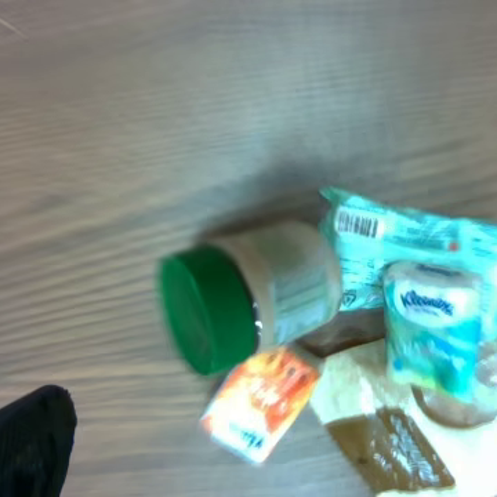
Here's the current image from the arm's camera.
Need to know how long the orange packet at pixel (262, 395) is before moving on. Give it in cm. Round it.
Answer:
8 centimetres
